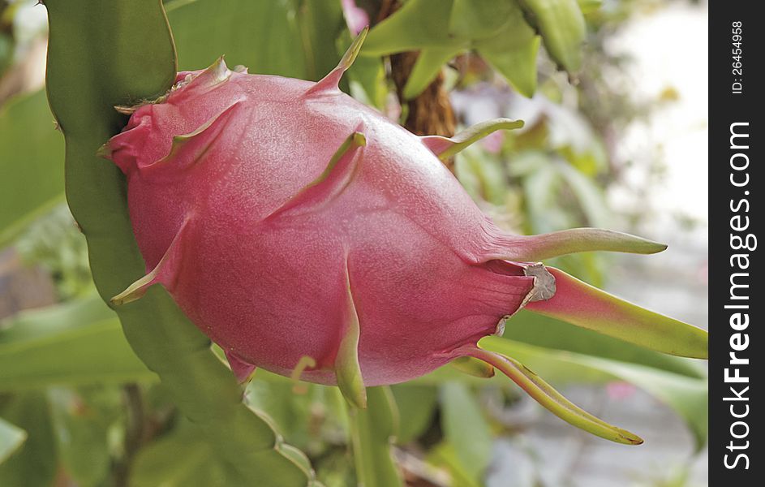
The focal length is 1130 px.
The spot at pixel (178, 278) from the pink dragon fruit near (345, 241), distance? In centimeters, please. A rough figure will do. Don't use digits.
Five centimetres
Calculate the distance from the spot at pixel (302, 91) to the spot at pixel (326, 54). In centimeters, please. A rough figure will do. Don't use digits.
Ten centimetres
Find the distance between the pink dragon fruit and the camera. In centimeters, please. A rough figure will do. Don't use digits.
Twenty-nine centimetres
Depth estimate for the spot at pixel (466, 313), please. In centimeters, please. A rough figure will do. Don't use digits.
Thirty centimetres
Depth reading at the spot at pixel (326, 54)? In centimeters, please. A rough figure will do. Don't use digits.
Forty-one centimetres
